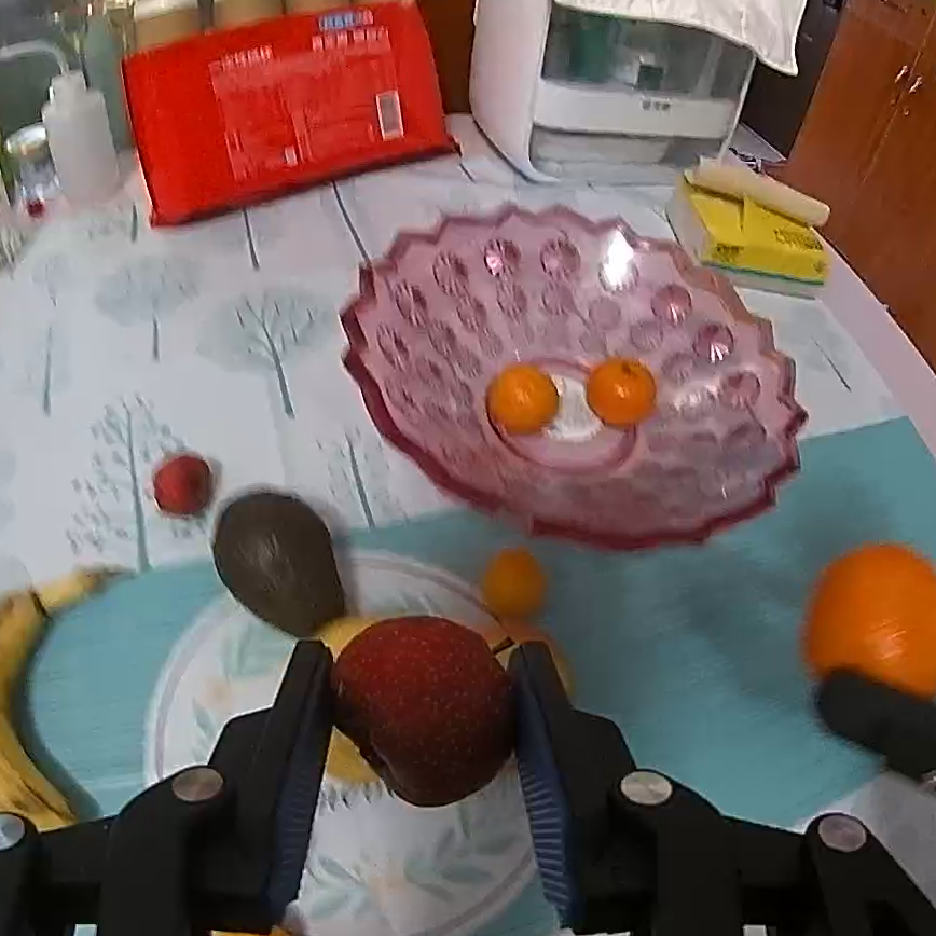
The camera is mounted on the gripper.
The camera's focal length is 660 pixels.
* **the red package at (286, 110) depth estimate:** 47.9 centimeters.
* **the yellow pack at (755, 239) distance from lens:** 48.3 centimeters.
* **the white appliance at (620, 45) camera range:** 46.7 centimeters.
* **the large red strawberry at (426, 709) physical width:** 2.8 centimeters.
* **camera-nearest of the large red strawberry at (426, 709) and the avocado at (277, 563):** The large red strawberry.
